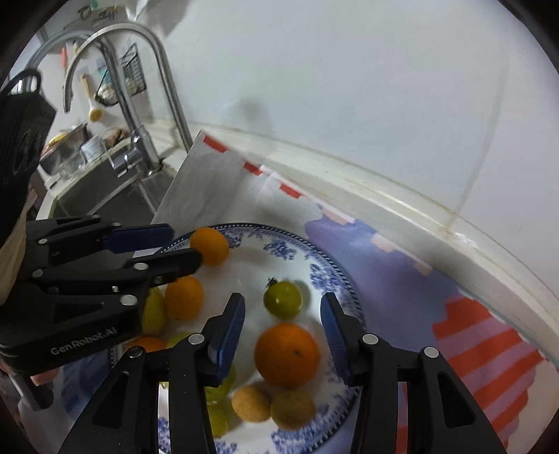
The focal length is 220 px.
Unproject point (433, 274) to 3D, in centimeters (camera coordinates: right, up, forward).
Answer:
(13.5, -3.0, 15.6)

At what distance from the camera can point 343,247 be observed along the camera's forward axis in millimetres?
191

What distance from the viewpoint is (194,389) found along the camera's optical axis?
50 millimetres

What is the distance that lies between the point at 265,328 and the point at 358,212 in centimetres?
13.2

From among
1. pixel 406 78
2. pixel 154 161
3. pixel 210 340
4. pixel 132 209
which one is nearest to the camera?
pixel 210 340

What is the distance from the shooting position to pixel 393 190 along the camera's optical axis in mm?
166

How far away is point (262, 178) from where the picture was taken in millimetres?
225

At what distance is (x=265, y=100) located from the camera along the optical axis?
198 mm

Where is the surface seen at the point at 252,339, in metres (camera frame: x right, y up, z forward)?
(-0.022, -0.074, 0.148)

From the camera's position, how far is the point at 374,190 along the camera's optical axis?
178mm

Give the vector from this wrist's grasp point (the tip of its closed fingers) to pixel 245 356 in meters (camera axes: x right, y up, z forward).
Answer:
(-0.028, -0.048, 0.011)

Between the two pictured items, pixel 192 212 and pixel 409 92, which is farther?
pixel 192 212

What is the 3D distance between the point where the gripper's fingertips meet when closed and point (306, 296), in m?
0.038

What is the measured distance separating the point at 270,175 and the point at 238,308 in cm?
16.2

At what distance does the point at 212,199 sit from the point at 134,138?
0.289m

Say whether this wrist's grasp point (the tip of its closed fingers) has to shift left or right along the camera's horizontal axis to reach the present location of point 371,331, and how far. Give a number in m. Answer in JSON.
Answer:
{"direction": "right", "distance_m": 0.066}

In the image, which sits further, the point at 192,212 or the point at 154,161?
the point at 154,161

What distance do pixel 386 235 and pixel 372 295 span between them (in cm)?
5.9

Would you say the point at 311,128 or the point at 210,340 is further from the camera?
the point at 311,128

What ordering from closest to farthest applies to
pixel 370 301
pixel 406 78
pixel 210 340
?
1. pixel 210 340
2. pixel 406 78
3. pixel 370 301

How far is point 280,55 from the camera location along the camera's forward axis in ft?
0.471

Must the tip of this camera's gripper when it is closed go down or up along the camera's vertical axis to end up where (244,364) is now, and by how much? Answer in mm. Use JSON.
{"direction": "down", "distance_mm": 53}

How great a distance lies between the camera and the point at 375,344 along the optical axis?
0.071 metres

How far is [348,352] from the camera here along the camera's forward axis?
0.233ft

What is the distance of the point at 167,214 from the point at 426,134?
23.3 centimetres

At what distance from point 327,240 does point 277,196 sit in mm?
68

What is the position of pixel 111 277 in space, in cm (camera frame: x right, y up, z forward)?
(-7.9, -1.7, 7.5)
